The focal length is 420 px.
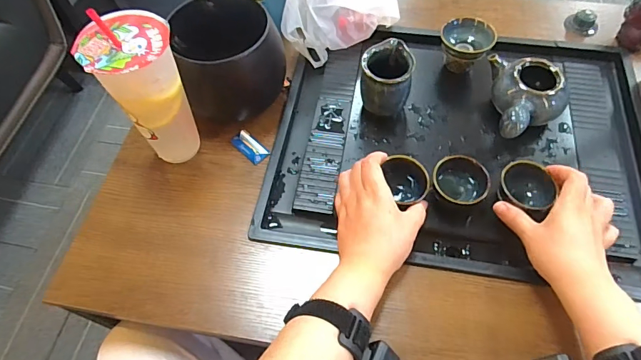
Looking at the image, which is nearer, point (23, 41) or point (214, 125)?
point (214, 125)

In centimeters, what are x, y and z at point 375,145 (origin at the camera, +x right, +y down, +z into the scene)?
(7.4, -4.7, 56.1)

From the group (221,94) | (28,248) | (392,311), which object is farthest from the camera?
(28,248)

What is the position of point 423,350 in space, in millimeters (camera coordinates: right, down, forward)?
(105, 173, 424)

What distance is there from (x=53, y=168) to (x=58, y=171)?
0.061 feet

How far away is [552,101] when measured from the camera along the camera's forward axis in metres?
0.543

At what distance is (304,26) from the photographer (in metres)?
0.595

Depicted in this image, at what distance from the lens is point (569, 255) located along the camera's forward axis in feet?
1.318

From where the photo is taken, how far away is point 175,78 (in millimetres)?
448

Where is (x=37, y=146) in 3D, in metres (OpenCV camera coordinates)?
(-0.861, -0.101, 1.269)

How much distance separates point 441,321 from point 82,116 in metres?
1.236

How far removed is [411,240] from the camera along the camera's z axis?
442mm

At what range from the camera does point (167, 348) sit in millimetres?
506

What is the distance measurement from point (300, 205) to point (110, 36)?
27.3 cm

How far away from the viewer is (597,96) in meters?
0.602

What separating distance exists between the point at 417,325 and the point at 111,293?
33.4 cm

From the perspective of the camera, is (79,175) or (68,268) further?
(79,175)

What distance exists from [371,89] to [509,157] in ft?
0.665

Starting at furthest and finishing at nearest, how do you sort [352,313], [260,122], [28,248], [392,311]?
1. [28,248]
2. [260,122]
3. [392,311]
4. [352,313]

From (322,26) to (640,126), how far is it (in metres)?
0.457

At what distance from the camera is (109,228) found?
0.499 metres

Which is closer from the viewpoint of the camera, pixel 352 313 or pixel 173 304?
pixel 352 313

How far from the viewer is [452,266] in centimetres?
46.4
